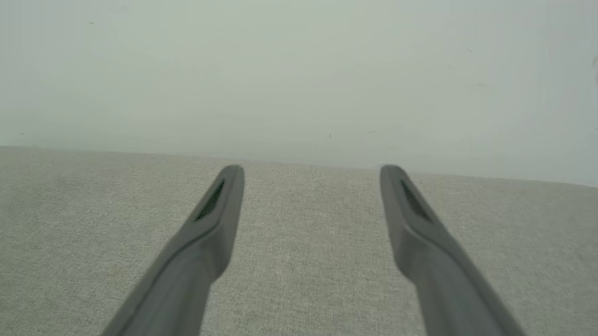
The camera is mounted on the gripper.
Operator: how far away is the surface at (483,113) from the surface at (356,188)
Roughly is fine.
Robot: 29cm.
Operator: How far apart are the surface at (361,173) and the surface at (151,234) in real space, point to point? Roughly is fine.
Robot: 25cm.
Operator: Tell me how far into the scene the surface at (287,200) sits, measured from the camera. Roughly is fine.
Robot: 37cm.
